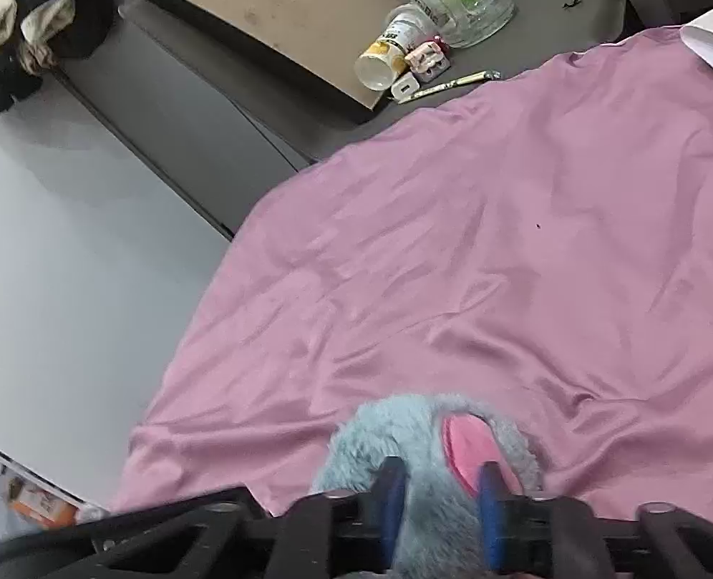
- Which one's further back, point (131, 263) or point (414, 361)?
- Point (131, 263).
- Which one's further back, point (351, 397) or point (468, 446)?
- Point (351, 397).
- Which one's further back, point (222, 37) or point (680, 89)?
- Point (222, 37).
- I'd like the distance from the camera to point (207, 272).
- 165.5 cm.
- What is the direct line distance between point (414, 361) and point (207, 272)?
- 145.4 cm.
